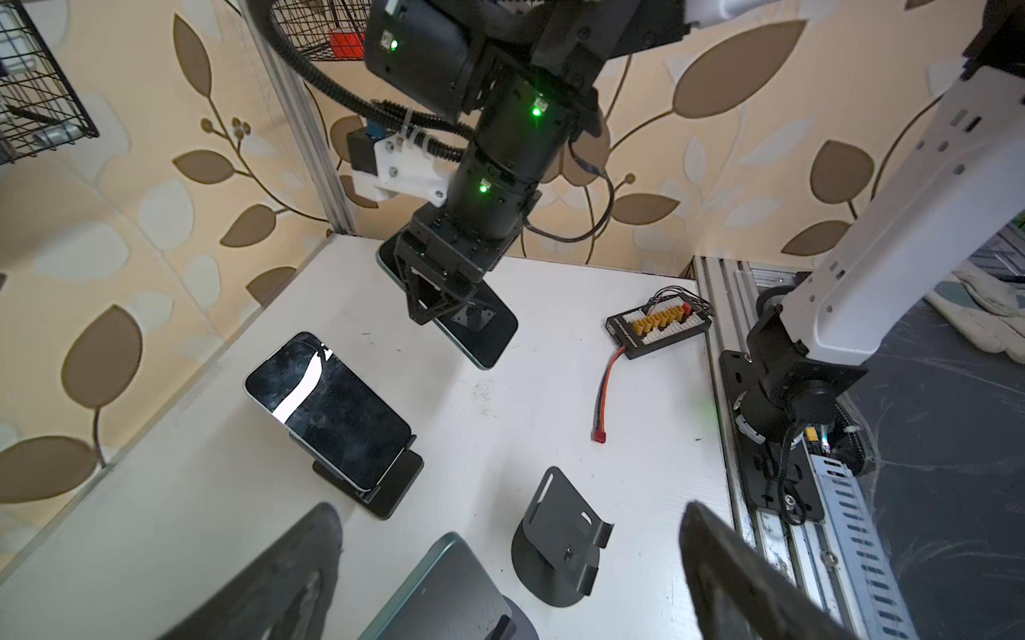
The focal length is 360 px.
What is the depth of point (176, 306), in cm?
50.1
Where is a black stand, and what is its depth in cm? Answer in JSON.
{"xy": [411, 465], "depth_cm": 40.4}
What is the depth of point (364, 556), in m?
0.354
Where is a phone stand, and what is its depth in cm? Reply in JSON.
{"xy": [560, 536], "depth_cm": 29.2}
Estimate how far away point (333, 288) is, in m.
0.623
